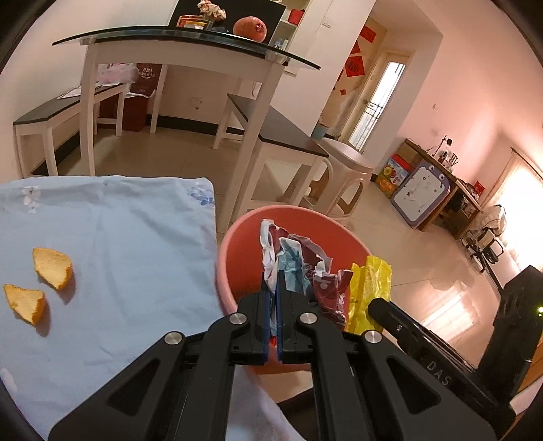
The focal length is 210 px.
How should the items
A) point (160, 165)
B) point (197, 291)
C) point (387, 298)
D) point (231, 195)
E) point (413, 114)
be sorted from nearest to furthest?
point (387, 298), point (197, 291), point (231, 195), point (160, 165), point (413, 114)

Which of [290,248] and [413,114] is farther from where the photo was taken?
[413,114]

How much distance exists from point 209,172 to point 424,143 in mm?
2744

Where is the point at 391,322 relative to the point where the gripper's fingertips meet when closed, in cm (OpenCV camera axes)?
(9.5, 4.4, 0.2)

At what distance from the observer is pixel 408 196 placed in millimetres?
1980

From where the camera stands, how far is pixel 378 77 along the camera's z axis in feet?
7.761

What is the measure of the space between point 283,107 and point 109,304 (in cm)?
189.2

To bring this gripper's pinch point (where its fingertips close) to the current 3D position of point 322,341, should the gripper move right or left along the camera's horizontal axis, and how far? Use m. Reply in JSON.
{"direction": "right", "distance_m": 0.018}

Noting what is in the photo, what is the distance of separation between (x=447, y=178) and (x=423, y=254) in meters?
0.854

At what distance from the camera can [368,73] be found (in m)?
2.395

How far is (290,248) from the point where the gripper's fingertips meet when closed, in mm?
22

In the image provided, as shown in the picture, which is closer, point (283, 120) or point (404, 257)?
point (283, 120)

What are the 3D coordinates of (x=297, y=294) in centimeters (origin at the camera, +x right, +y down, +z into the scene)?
(1.3, 3.5, 9.8)

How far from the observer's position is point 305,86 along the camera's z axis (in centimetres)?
153.9

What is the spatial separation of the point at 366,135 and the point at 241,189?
2.660m

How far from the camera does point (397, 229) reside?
173.2cm

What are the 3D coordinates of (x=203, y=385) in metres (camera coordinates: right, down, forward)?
(-0.019, 0.046, 0.043)

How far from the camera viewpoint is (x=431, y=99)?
5.486 ft

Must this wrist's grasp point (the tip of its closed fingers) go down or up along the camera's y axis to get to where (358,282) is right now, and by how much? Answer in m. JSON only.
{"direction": "down", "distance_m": 0.023}

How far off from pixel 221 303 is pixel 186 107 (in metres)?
1.806

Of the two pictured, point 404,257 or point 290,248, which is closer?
point 290,248

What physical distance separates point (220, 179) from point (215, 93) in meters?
0.857

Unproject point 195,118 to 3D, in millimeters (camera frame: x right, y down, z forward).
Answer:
(-665, -913, 1562)

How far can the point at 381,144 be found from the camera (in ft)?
7.304

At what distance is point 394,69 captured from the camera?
6.835ft

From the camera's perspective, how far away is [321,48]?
4.196 feet

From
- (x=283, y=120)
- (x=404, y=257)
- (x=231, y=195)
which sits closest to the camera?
(x=231, y=195)
